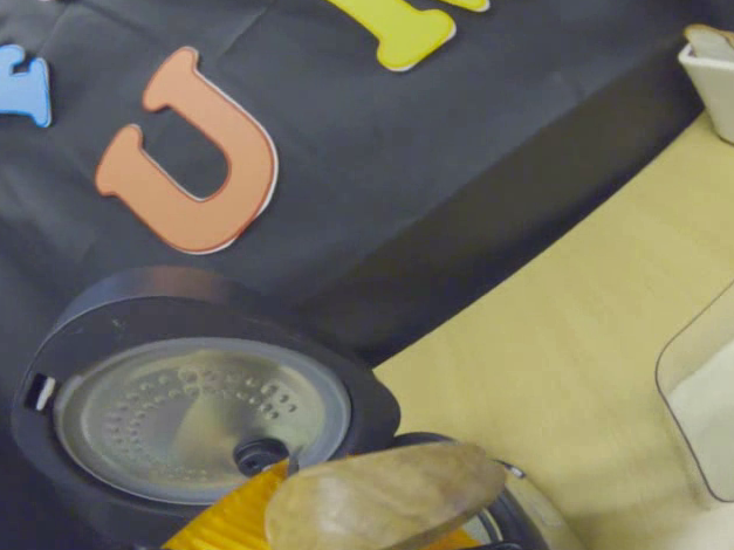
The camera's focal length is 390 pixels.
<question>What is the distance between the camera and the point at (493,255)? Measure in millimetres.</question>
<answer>591 mm</answer>
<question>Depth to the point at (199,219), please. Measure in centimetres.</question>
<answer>57.0 cm</answer>
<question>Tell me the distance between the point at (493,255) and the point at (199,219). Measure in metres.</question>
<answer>0.468 m</answer>
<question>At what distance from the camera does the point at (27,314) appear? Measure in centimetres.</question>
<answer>52.7 cm</answer>
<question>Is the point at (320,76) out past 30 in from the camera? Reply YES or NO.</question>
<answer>NO</answer>
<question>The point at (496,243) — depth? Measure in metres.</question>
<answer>0.576 m</answer>
